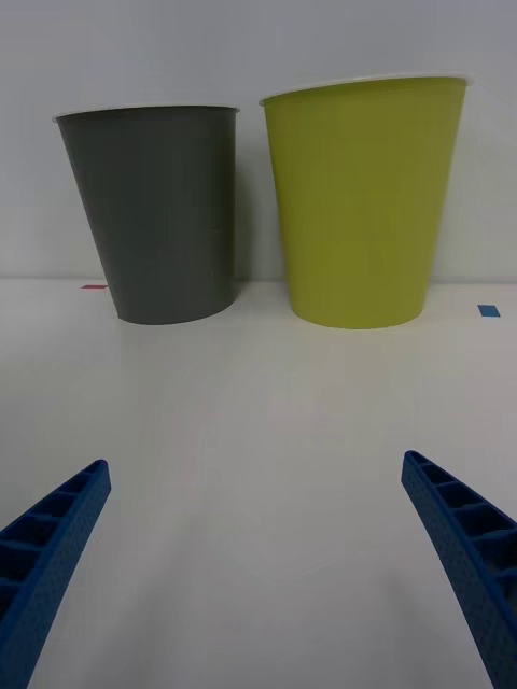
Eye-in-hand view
Taking 36 centimetres as the threshold, is the surface at (499, 74) beyond it from the camera? Yes
Taking 110 centimetres as the threshold, is the surface at (257, 237) beyond it from the camera? No
Taking 30 centimetres as the threshold, is the surface at (208, 612) beyond it from the camera? No
